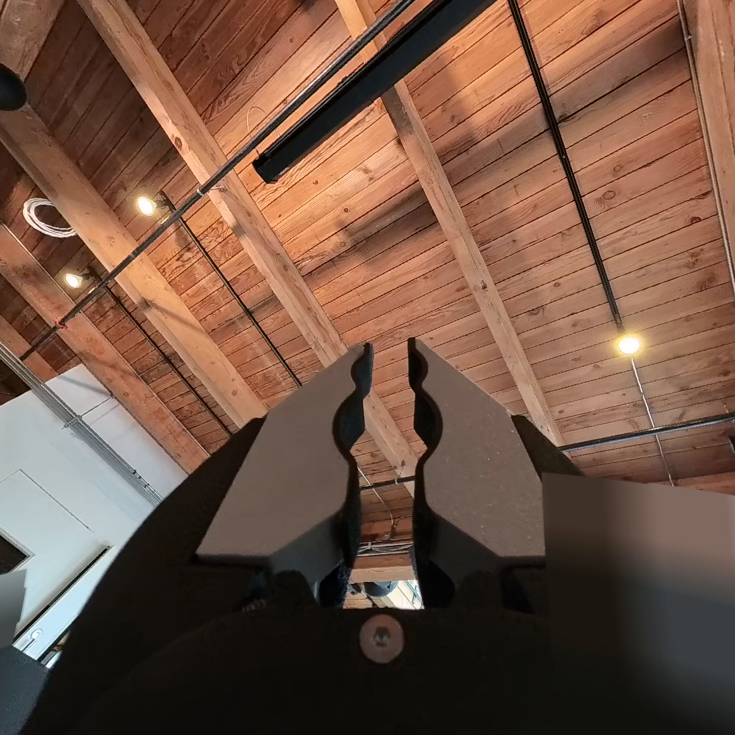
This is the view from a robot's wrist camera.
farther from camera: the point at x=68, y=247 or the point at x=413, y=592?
the point at x=413, y=592

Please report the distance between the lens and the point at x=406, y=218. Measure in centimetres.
238 centimeters

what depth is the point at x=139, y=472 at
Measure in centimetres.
454 centimeters

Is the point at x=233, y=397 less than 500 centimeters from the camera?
yep

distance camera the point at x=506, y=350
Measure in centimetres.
229 centimeters

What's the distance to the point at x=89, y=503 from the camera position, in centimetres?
407 centimeters

